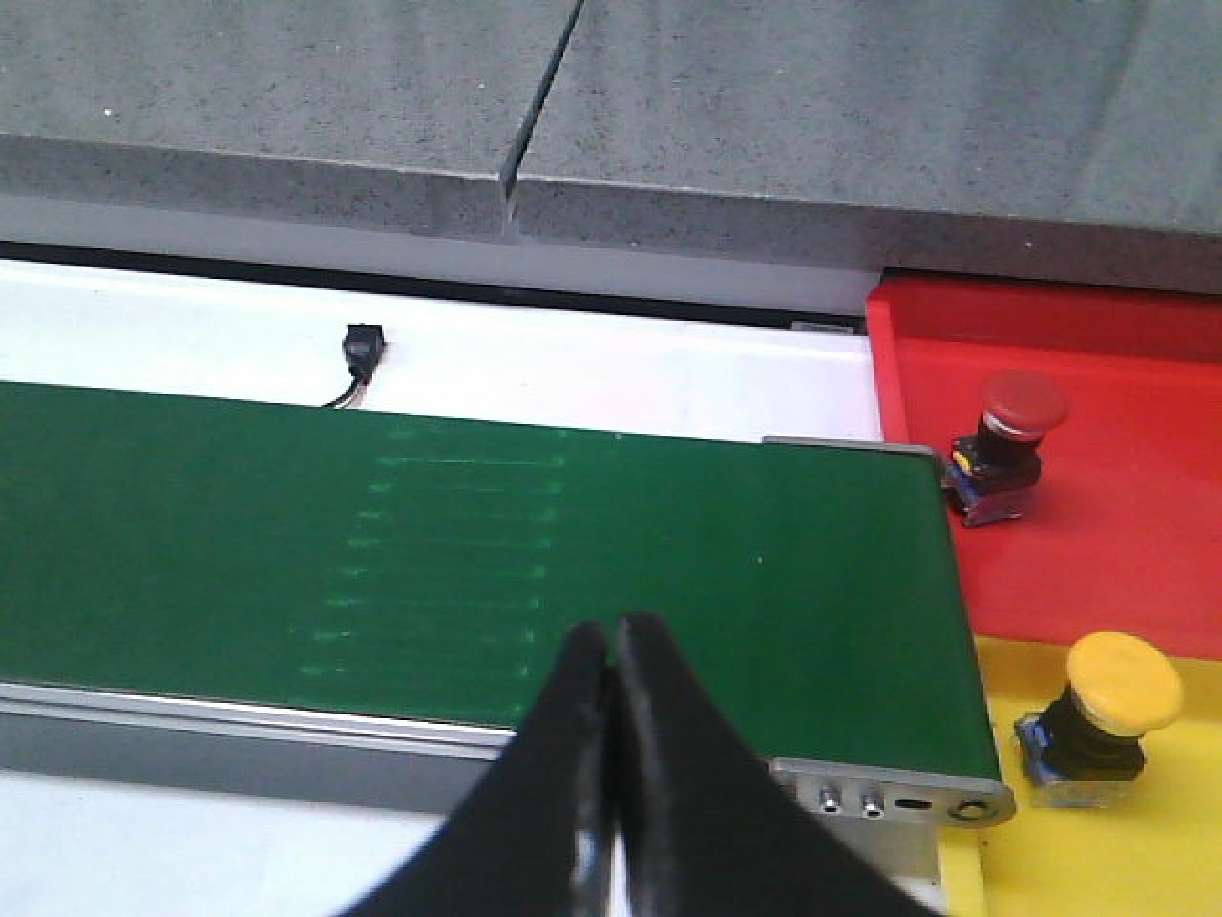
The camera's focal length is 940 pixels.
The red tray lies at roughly forty-seven centimetres from the camera.
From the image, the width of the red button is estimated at four centimetres.
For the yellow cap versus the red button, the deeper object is the red button.
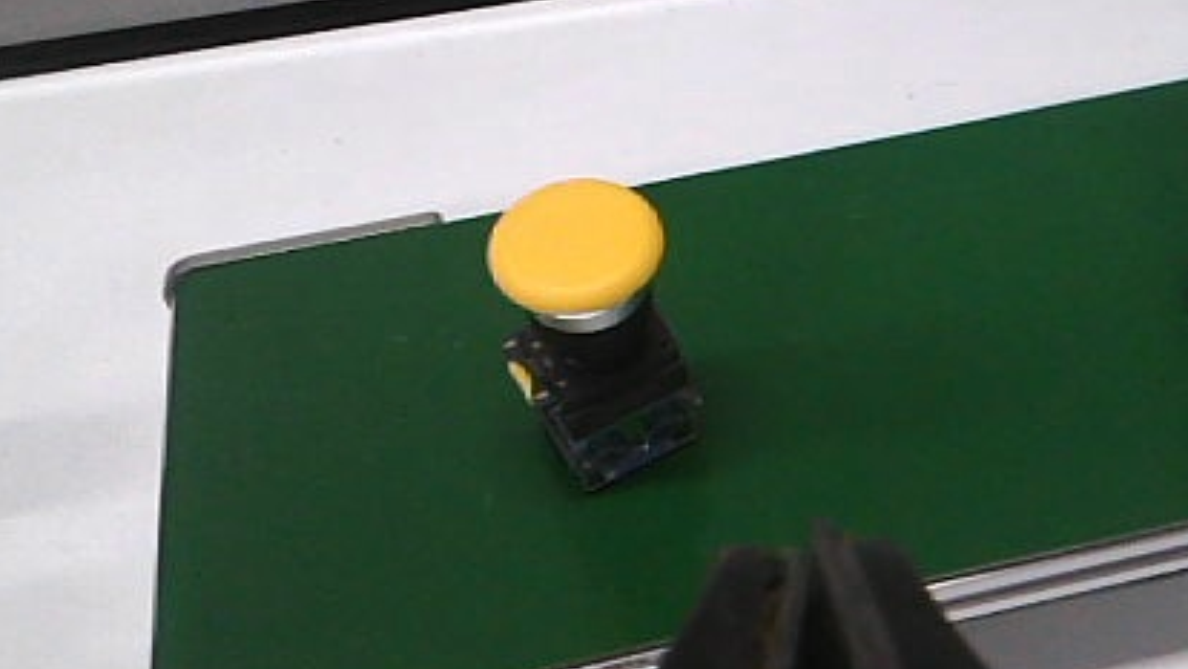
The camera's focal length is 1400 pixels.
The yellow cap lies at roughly thirty centimetres from the camera.
